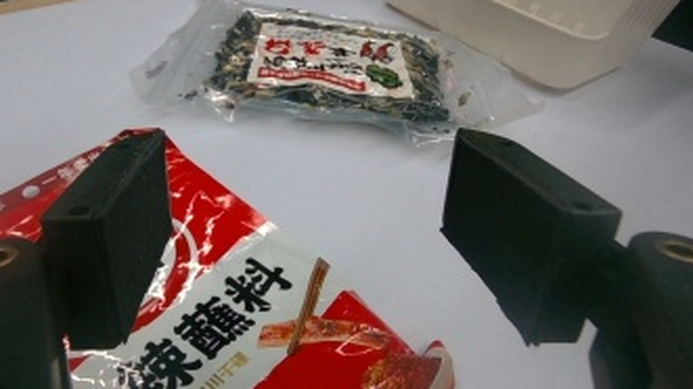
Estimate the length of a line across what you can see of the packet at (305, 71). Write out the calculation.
Physical span: about 27.3 cm
Opposite edges: (161, 48), (527, 108)
Span in pixels = sqrt((527 - 161)^2 + (108 - 48)^2) = 371 px
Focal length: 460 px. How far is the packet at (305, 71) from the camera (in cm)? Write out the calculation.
Depth = focal length * physical span / span in pixels = 460 * 27.3 / 371 = 33.8 cm
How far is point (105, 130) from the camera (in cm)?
28.7
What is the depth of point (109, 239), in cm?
7.4
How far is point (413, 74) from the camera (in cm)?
34.8
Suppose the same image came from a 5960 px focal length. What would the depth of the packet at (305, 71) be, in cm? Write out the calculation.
Depth = focal length * physical span / span in pixels = 5960 * 27.3 / 371 = 438.6 cm
